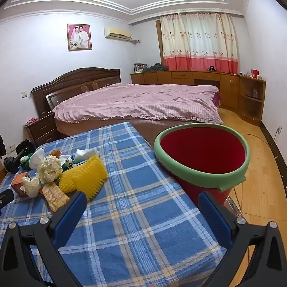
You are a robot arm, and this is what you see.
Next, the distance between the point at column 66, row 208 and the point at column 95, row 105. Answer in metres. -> 1.41 metres
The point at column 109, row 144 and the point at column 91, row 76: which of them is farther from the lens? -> The point at column 91, row 76
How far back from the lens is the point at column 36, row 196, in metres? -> 0.22 metres
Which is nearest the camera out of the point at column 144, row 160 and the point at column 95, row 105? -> The point at column 144, row 160
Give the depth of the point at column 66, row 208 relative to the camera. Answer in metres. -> 0.07 metres
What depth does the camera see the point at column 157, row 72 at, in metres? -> 3.01 metres
